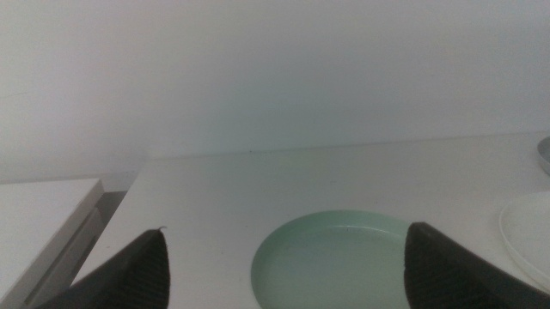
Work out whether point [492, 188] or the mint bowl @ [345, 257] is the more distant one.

Point [492, 188]

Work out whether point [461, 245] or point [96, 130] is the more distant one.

Point [96, 130]

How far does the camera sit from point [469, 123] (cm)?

65.5 cm

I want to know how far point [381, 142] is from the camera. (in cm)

66.4 cm

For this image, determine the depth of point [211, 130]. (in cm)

64.0 cm

